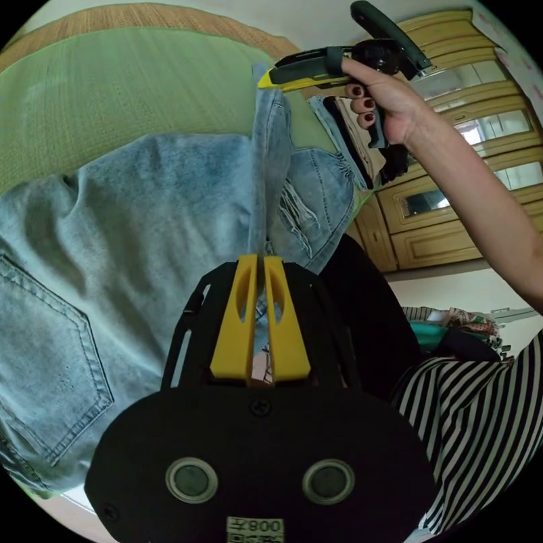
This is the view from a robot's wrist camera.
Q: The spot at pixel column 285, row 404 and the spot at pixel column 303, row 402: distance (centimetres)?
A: 0.5 centimetres.
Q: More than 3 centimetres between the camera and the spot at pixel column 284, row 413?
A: Yes.
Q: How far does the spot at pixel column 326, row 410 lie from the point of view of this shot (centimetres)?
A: 4.7 centimetres.
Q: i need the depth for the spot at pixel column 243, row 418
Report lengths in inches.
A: 1.8 inches.
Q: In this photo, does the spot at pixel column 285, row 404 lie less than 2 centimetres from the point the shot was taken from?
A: No.
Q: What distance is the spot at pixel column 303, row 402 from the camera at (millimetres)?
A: 50 millimetres.
